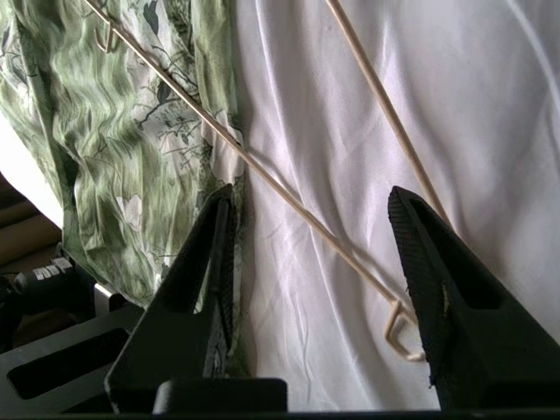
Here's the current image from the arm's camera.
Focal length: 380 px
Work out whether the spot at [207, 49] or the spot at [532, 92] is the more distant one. spot at [207, 49]
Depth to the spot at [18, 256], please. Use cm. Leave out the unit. 142.7
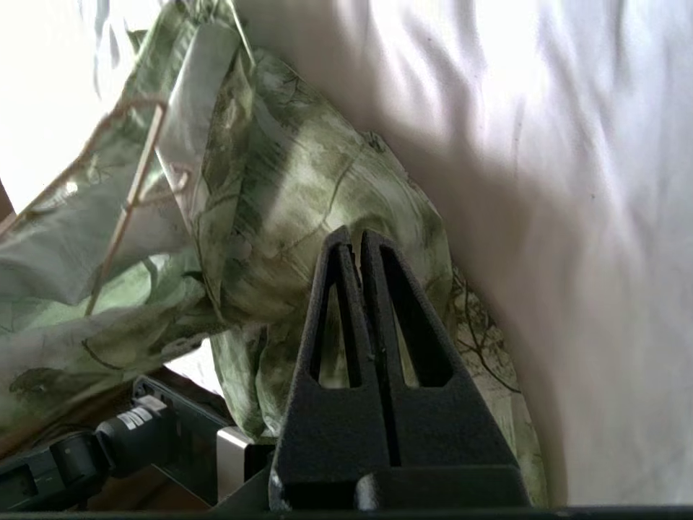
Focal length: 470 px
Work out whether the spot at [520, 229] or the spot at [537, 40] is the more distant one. spot at [520, 229]
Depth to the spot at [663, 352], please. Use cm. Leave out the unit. 23.7
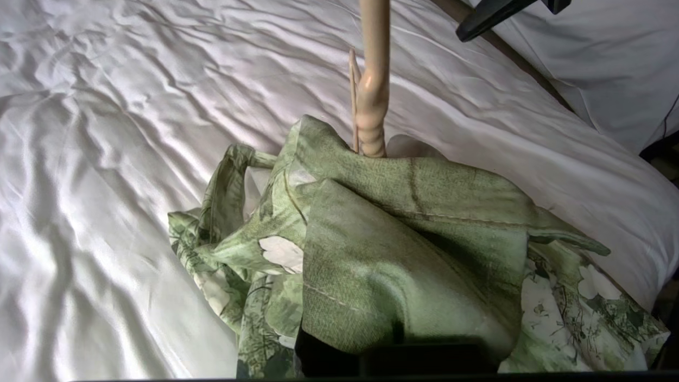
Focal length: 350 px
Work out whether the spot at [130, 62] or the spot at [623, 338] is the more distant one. spot at [130, 62]
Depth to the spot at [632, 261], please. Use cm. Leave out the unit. 43.4
